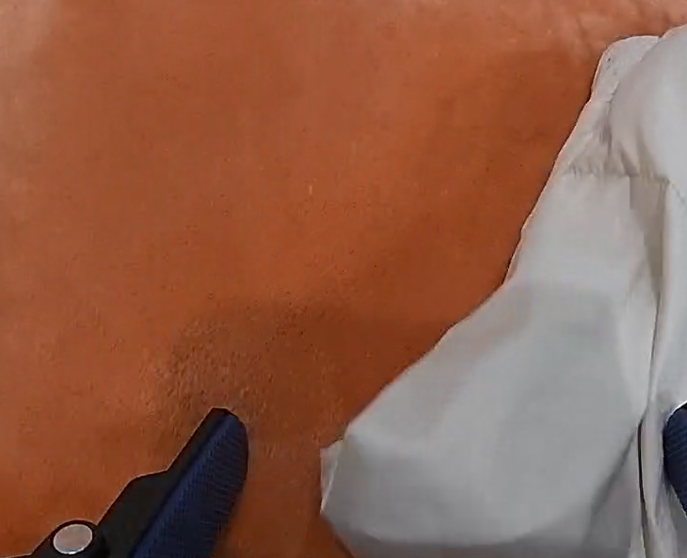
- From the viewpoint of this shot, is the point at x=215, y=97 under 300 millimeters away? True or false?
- True.
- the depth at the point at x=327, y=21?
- The camera is 18.1 centimeters from the point at x=327, y=21.
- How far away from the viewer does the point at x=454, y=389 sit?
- Roughly 11.1 centimeters from the viewpoint.
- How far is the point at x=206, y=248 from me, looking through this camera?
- Close to 13.8 centimeters.
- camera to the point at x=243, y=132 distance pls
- Its depth is about 15.5 centimeters.
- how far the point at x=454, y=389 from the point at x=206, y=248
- It comes to 6.7 centimeters.
